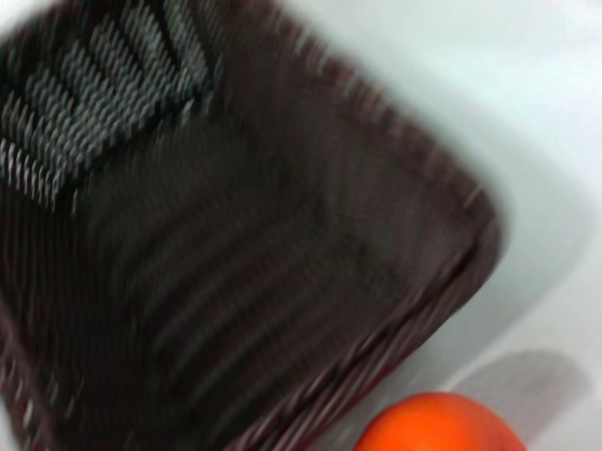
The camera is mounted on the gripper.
Compared with pixel x=2, y=146, is pixel x=533, y=219 closer to the camera? (Y/N)
Y

depth of pixel x=547, y=155
In cm, please.
Approximately 37.2 cm

what's the real distance pixel x=499, y=164 to pixel x=567, y=135
In cm, please.
Approximately 4.6 cm

What depth does the camera see pixel x=499, y=164 at, in cm?
Approximately 38.0 cm

Where along the depth axis is pixel x=537, y=158, counting from the camera, in cm?
Approximately 37.3 cm

please estimate depth for pixel x=567, y=135
In cm, please.
Approximately 37.3 cm

